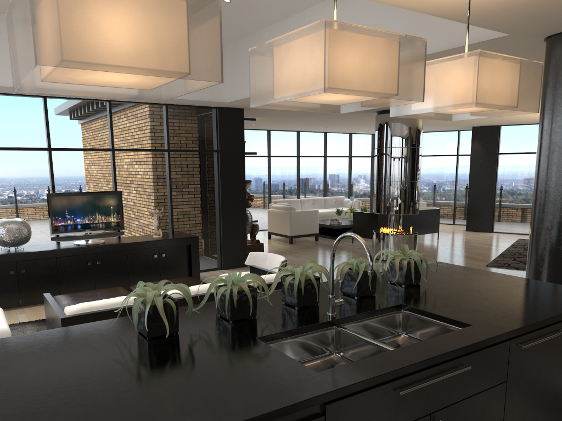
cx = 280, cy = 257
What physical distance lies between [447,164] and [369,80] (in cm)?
1339

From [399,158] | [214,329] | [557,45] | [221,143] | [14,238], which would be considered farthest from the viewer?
[399,158]

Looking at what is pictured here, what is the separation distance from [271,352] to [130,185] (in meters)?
6.16

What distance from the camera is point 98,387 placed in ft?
5.21

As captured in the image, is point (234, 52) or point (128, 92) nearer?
point (128, 92)

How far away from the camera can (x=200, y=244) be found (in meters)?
8.22

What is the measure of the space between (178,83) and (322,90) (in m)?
0.54

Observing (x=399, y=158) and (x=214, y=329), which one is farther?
(x=399, y=158)

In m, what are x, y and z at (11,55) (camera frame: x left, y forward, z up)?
(0.92, 1.64, 0.69)

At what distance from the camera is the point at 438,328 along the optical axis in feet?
7.67

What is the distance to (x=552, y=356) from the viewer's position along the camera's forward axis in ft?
7.67

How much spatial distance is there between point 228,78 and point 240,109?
0.87 metres

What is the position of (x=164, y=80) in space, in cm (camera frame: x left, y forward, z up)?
(40, 167, 61)

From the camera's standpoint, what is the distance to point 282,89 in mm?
1988

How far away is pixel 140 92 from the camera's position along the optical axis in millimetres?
1931

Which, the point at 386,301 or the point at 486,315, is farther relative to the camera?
the point at 386,301

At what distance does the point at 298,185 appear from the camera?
1397 cm

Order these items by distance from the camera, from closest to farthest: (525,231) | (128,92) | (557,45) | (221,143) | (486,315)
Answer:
(128,92), (486,315), (557,45), (221,143), (525,231)

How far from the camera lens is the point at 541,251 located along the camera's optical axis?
3909 millimetres

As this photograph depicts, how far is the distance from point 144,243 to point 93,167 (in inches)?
55.0

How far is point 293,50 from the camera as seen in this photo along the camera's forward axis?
190 cm

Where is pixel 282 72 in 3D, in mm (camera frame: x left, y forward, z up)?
(-6, 1975, 752)

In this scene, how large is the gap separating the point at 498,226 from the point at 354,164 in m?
4.64
